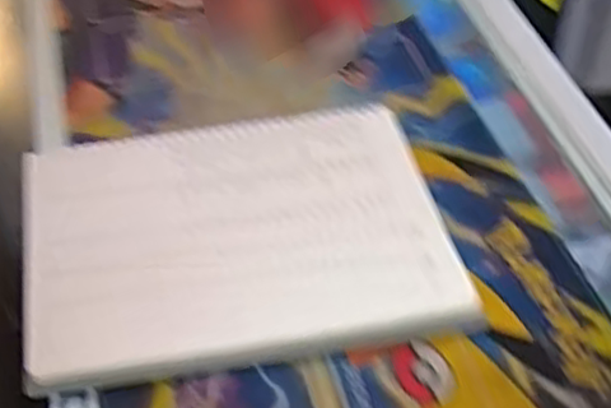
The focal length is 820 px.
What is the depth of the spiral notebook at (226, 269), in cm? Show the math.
Opposite edges: (22, 275), (442, 216)
True size: about 27.0 cm
Size in the image = sqrt((442 - 22)^2 + (275 - 216)^2) = 424 px
Distance = focal length * true size / size in the image = 820 * 27.0 / 424 = 52.2 cm
